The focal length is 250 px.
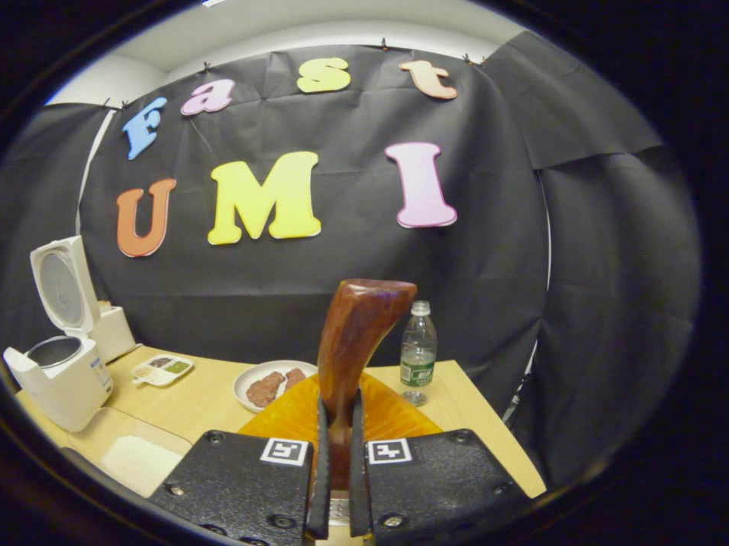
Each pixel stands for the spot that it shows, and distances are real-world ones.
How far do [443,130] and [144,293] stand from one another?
46.90 inches

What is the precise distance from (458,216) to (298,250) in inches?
18.61

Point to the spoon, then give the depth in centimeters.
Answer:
[357,334], 8.5 centimeters

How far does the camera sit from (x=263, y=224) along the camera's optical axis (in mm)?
646

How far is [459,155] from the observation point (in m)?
0.64

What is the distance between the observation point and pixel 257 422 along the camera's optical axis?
0.07m

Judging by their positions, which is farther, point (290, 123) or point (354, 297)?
point (290, 123)

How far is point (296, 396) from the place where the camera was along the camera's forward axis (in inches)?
3.90

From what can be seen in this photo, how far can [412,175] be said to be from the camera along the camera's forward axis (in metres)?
0.64

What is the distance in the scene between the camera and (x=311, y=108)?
0.62 meters

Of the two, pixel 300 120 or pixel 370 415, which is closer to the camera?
pixel 370 415

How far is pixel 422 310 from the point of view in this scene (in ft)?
1.25

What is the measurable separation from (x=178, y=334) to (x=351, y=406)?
2.729ft

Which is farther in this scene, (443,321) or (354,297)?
(443,321)

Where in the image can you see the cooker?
(66, 371)

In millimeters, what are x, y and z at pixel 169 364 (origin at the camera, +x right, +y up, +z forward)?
(-523, -285, 457)

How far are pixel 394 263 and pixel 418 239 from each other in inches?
3.99

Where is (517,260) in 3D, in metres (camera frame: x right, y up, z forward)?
(0.500, 0.048, 0.676)

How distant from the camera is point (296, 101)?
611 mm
